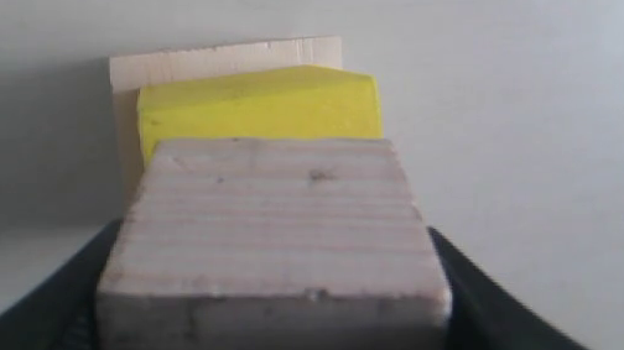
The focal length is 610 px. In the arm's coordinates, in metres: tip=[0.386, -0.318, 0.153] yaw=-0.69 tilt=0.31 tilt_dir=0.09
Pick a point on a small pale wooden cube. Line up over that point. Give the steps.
Small pale wooden cube: pixel (276, 294)
Spot straight below the gripper: (196, 123)
Error right in the image ≈ -0.010 m (as if seen from straight overhead; perspective puts the point's pixel right of the landing spot)
Error up in the image ≈ 0.014 m (as if seen from straight overhead; perspective puts the point's pixel below the landing spot)
Image right, in the arm's axes = (cos(yaw), sin(yaw)) = (cos(-0.69), sin(-0.69)) = (0.771, -0.637)
Image up, in the arm's axes = (-sin(yaw), cos(yaw)) = (0.637, 0.771)
Move = error right × image right + error up × image up = -0.010 × (0.771, -0.637) + 0.014 × (0.637, 0.771) = (0.001, 0.017) m
New position = tip + move = (0.386, -0.318) + (0.001, 0.017) = (0.387, -0.301) m
Length of the move = √(0.001² + 0.017²) = 0.017 m
Already lined up (within 0.02 m)? 0.017 < 0.02, so yes
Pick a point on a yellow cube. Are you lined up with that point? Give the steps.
Yellow cube: pixel (303, 102)
Spot straight below the gripper: (196, 123)
Error right in the image ≈ 0.013 m
Error up in the image ≈ 0.028 m
Image right, in the arm's axes = (cos(yaw), sin(yaw)) = (cos(-0.69), sin(-0.69)) = (0.771, -0.637)
Image up, in the arm's axes = (-sin(yaw), cos(yaw)) = (0.637, 0.771)
Move = error right × image right + error up × image up = 0.013 × (0.771, -0.637) + 0.028 × (0.637, 0.771) = (0.028, 0.013) m
New position = tip + move = (0.386, -0.318) + (0.028, 0.013) = (0.414, -0.305) m
Length of the move = √(0.028² + 0.013²) = 0.031 m
Lined up (within 0.02 m)? 0.031 ≥ 0.02, so no
